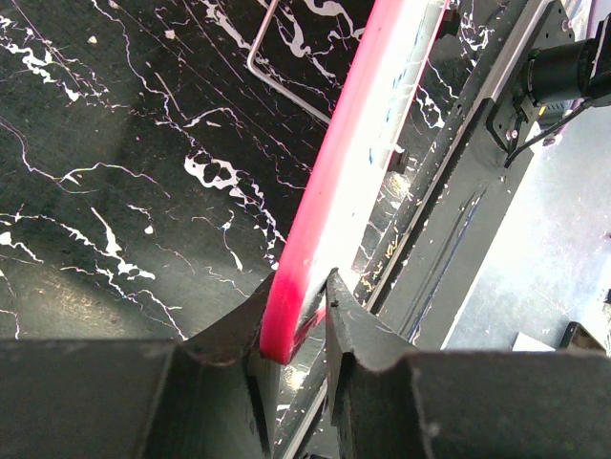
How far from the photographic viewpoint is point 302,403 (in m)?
0.36

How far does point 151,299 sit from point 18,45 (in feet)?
0.58

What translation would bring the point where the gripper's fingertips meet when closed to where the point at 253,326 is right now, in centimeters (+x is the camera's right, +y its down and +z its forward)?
(-1.1, 0.3, -5.9)

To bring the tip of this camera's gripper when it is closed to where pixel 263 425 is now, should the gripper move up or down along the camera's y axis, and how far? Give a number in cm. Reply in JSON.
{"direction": "down", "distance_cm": 2.4}

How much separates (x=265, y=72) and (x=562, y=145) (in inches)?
18.34

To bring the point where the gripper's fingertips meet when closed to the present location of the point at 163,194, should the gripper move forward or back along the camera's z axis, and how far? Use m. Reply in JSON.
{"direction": "forward", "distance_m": 0.119}

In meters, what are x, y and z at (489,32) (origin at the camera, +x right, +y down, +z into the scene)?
(0.208, -0.229, 0.420)

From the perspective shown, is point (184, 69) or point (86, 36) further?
point (184, 69)

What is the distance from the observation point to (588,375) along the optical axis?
0.108 feet

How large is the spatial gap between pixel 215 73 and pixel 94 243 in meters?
0.15

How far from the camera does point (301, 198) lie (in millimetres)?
325

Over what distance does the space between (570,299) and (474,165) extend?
0.35 meters

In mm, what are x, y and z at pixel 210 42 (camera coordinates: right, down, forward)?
(-70, -138, 268)

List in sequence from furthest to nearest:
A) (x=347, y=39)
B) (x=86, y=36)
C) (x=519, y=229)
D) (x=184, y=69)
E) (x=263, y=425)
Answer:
(x=519, y=229), (x=347, y=39), (x=184, y=69), (x=86, y=36), (x=263, y=425)

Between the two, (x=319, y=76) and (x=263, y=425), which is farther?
(x=319, y=76)

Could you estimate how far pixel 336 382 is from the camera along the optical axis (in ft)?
0.29

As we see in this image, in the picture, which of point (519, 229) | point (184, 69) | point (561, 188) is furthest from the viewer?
point (561, 188)

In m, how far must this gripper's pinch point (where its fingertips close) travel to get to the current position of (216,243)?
0.16

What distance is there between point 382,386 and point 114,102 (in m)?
0.26

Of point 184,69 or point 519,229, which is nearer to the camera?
point 184,69

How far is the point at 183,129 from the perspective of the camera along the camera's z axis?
0.27m

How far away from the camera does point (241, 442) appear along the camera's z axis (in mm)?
68

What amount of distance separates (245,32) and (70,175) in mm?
162

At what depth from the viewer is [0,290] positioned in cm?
22.8

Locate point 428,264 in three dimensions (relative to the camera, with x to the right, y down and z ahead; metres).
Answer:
(0.138, 0.035, 0.421)

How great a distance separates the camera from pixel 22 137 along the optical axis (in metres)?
0.22

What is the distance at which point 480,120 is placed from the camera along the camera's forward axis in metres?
0.43
